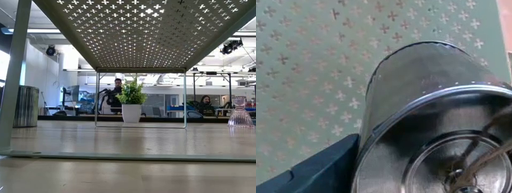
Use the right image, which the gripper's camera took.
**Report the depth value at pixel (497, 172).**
About 0.084 m

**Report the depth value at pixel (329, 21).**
About 0.197 m

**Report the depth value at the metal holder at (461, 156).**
About 0.083 m

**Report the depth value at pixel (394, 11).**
About 0.200 m

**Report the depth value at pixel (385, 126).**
About 0.078 m

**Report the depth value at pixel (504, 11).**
About 0.360 m

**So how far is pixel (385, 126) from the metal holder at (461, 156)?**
About 0.027 m

